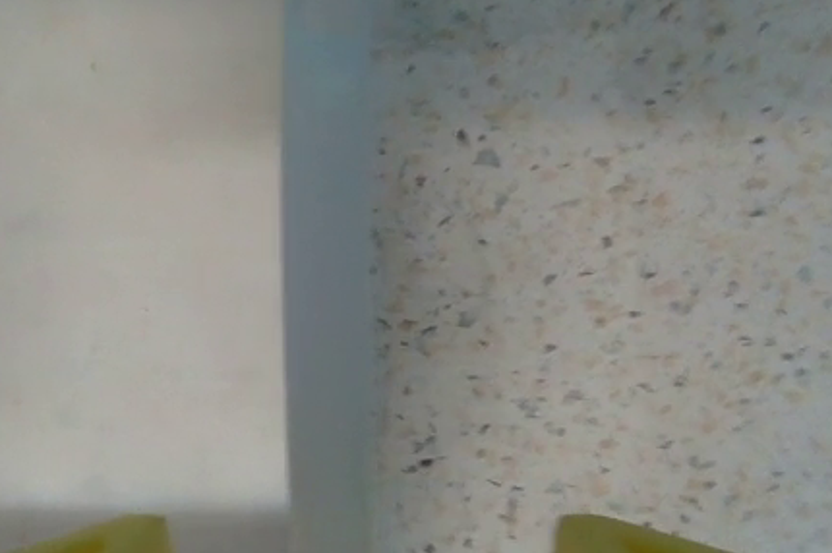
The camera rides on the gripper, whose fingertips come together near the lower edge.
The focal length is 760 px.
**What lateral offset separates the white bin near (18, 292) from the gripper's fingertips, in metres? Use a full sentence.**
Relative to the jaws, the side-to-side position of the white bin near (18, 292) is 0.08 metres left.

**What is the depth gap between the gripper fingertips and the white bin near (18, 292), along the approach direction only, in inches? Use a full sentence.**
The white bin near (18, 292) lies ahead of the gripper tips, along the gripper axis, by 3 inches.

